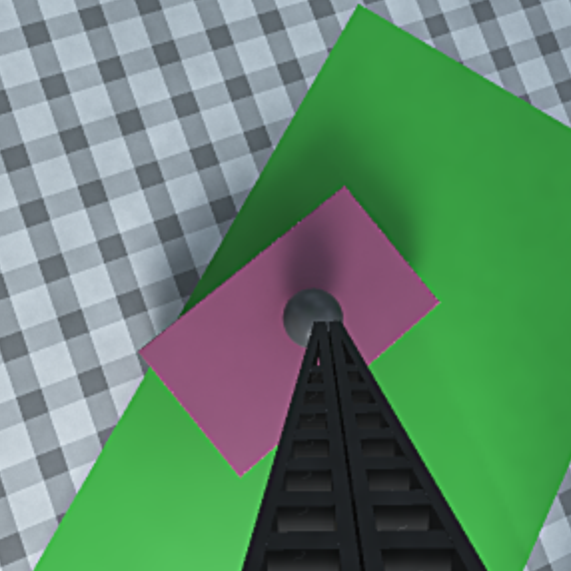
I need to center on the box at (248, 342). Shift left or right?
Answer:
Left.
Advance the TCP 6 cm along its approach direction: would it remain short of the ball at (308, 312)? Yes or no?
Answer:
Yes.
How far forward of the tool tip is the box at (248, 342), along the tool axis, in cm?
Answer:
12.9 cm.
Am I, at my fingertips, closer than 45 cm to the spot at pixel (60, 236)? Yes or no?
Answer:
Yes.
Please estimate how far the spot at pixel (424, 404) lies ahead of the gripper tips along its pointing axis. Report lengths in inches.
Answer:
6.2 in.
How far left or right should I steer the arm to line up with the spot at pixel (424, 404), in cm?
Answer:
Right 10.4 cm.
